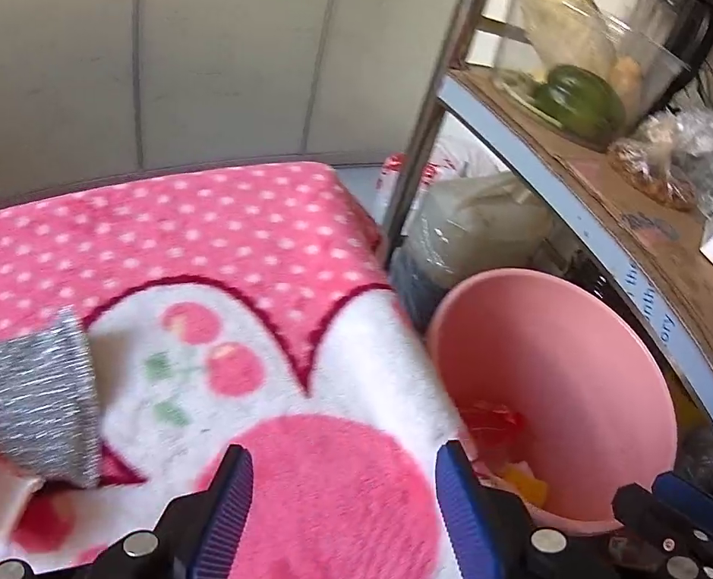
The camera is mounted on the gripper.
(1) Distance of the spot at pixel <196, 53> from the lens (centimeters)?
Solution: Around 82.3cm.
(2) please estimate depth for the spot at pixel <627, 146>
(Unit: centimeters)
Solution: Estimated at 42.0cm.
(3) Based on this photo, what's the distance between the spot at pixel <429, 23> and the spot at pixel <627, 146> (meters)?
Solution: 0.735m
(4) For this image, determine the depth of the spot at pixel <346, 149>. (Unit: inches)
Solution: Around 46.3in.
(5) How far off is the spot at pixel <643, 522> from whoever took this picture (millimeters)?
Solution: About 153mm.
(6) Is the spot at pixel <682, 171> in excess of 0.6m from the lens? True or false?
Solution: false
